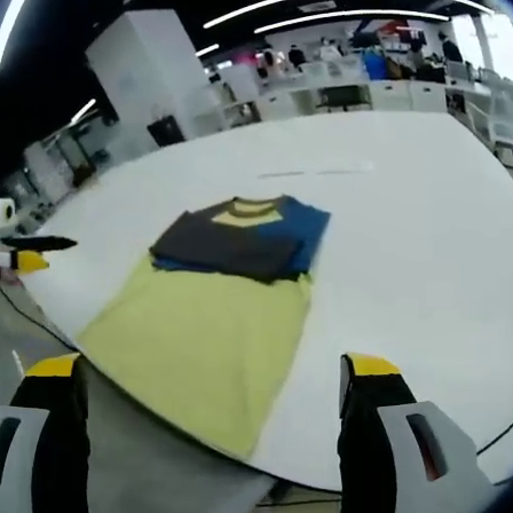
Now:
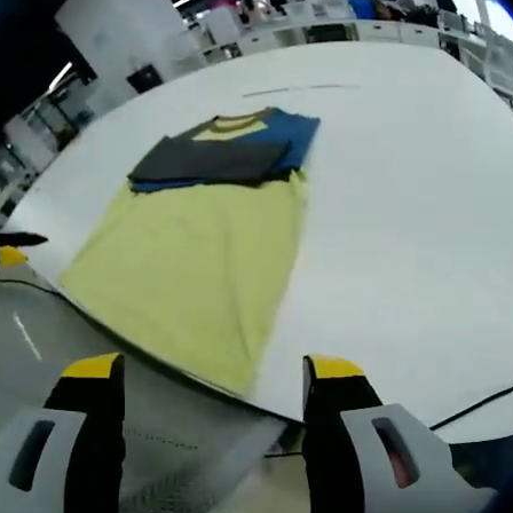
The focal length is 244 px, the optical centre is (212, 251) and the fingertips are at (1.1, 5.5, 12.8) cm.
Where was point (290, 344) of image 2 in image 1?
[285, 422]
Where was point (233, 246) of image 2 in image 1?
[244, 339]
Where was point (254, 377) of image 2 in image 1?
[255, 445]
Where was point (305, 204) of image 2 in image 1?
[309, 305]
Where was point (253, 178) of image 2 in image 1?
[266, 275]
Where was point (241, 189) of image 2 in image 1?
[254, 284]
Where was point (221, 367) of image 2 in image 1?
[228, 436]
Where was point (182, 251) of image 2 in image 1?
[199, 337]
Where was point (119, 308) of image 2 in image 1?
[140, 379]
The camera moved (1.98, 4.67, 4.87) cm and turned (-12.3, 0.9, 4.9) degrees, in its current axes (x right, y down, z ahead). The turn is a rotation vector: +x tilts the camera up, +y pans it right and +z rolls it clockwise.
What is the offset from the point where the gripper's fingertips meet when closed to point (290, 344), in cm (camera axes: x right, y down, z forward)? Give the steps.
Same point in image 1: (285, 422)
Lens distortion: too large to triangulate
Estimated depth ≈ 17.3 cm
Right of the camera ≈ 6.1 cm
Down from the camera ≈ 7.2 cm
From the fingertips = (right, down, depth) - fingertips = (6.1, 7.2, 17.3) - (1.1, 5.5, 12.8) = (5.0, 1.7, 4.5) cm
Would the fingertips close on that exact spot? no
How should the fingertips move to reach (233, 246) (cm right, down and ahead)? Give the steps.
Same point in image 1: (244, 339)
Lens distortion: too large to triangulate
Estimated depth ≈ 25.3 cm
Right of the camera = (x - centre x) × depth / focal length = (233 - 212) × 25.3 / 244 = 2.2 cm
Down from the camera = (y - centre y) × depth / focal length = (246 - 251) × 25.3 / 244 = -0.5 cm
From the fingertips = (right, down, depth) - fingertips = (2.2, -0.5, 25.3) - (1.1, 5.5, 12.8) = (1.1, -6.0, 12.5) cm
Would the fingertips close on that exact spot? no
